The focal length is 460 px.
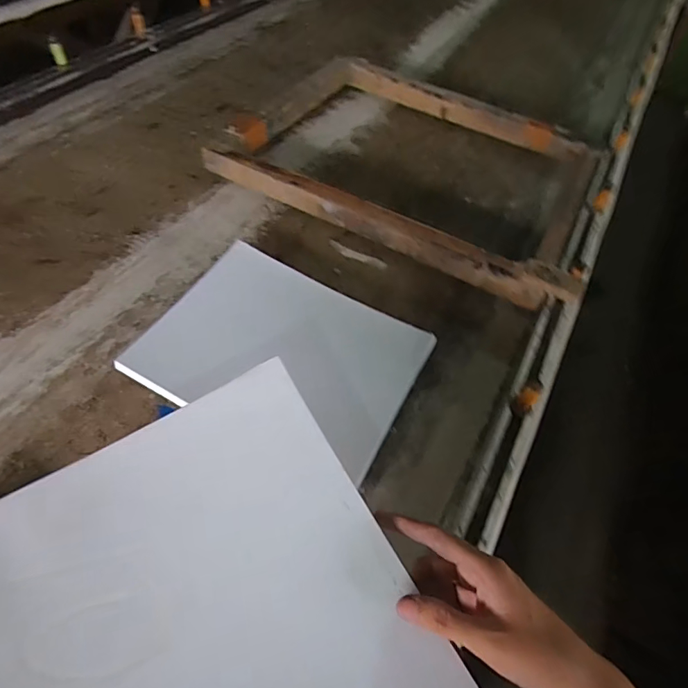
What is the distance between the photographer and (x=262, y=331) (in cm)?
49.8

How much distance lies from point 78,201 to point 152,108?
27.8cm

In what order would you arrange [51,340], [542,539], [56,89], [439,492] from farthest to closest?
[542,539] → [56,89] → [51,340] → [439,492]

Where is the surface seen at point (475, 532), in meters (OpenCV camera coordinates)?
(0.110, 0.158, 0.388)

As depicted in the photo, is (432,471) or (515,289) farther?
(515,289)

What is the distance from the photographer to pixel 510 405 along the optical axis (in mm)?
461

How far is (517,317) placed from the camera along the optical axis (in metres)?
0.582

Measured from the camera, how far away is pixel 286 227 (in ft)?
2.106

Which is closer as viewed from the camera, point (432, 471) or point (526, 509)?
point (432, 471)

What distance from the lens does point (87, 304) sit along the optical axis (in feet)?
1.754

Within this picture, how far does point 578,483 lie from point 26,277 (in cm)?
117.6

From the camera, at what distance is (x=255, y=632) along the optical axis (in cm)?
26.8

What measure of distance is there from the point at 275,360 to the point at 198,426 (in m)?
0.071

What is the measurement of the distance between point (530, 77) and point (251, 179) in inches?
27.18

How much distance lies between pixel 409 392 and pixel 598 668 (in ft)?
0.922

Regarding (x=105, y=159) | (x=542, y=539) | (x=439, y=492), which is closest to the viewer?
(x=439, y=492)

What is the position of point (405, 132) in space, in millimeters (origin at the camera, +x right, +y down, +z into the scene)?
(108, -373, 815)

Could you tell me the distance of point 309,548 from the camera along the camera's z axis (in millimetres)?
295

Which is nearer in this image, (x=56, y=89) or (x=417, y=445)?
(x=417, y=445)

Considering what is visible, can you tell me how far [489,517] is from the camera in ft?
1.304

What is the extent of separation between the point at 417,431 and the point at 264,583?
0.781 ft

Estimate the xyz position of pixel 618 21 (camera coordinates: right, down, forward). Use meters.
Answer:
(0.729, -0.856, 1.230)

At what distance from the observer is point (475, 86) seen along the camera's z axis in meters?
0.949
